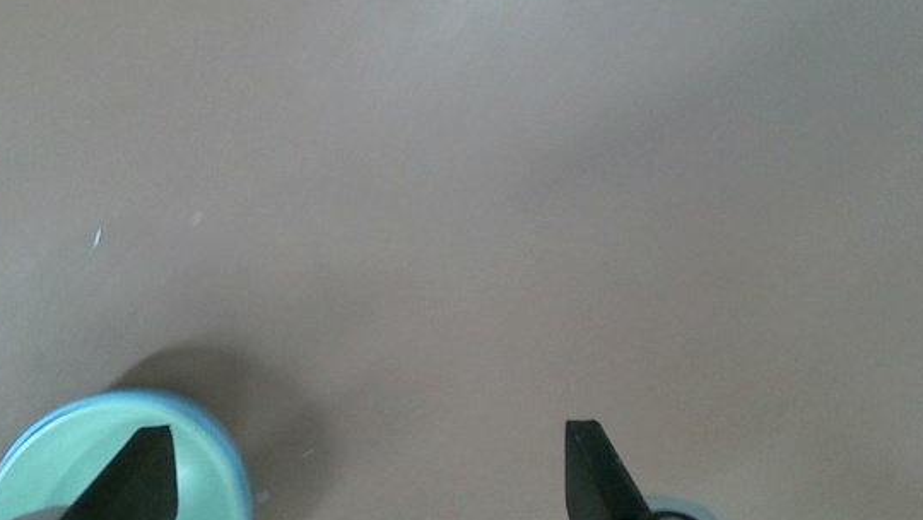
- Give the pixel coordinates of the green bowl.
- (43, 491)
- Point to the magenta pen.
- Not visible.
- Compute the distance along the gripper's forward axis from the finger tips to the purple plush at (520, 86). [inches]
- Not in frame.
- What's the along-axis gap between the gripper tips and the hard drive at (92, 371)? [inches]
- Hard drive not visible.
